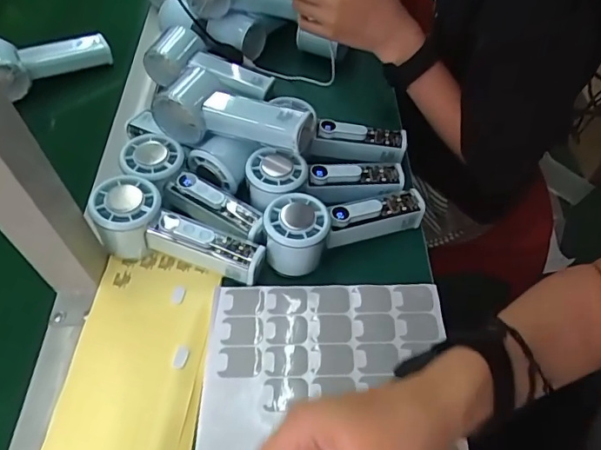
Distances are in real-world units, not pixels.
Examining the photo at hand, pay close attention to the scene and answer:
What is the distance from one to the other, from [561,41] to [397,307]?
36.7cm

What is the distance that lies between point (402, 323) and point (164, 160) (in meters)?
0.265

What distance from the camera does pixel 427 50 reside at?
50.4 centimetres

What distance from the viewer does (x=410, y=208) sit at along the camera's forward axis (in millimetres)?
460

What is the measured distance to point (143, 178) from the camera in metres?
0.445

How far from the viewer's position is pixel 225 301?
422 mm

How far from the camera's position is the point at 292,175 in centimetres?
46.2

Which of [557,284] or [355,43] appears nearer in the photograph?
[557,284]

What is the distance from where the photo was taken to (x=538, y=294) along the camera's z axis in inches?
14.16

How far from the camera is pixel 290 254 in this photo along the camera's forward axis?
0.414 metres

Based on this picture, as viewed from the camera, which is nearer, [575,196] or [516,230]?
[516,230]

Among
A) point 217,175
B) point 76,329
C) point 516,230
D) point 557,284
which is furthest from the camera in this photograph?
point 516,230

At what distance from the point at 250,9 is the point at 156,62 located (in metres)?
0.140

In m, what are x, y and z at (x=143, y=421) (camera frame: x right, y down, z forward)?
(-0.118, 0.149, 0.374)

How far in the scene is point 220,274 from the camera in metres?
0.444

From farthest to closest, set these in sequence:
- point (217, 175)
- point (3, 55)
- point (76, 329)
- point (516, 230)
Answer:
point (516, 230), point (3, 55), point (217, 175), point (76, 329)

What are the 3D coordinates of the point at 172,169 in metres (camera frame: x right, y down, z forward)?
(-0.118, -0.051, 0.459)

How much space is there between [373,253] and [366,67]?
20.8cm

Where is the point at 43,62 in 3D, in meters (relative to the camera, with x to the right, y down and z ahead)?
(-0.302, -0.193, 0.593)

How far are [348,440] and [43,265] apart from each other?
0.995ft

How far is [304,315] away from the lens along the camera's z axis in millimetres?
415

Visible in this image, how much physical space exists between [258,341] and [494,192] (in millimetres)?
493

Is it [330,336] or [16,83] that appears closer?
[330,336]
